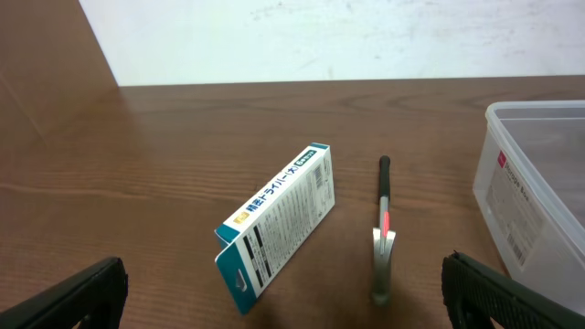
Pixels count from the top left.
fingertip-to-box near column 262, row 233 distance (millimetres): 138
